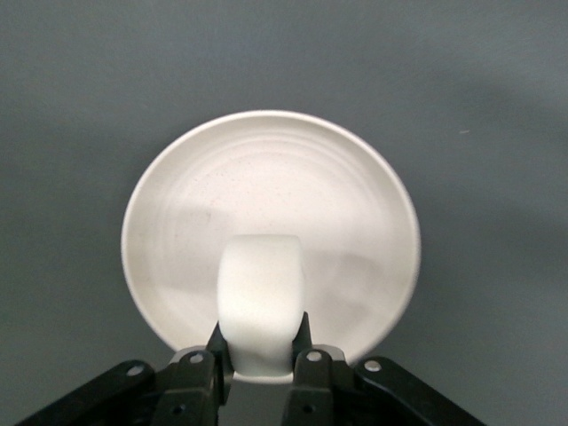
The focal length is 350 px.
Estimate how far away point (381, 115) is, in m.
0.23
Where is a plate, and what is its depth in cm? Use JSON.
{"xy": [355, 204], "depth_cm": 24.3}
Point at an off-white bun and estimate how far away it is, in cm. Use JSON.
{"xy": [260, 297], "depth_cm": 12.9}
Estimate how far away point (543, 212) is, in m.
0.25
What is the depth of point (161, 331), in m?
0.24
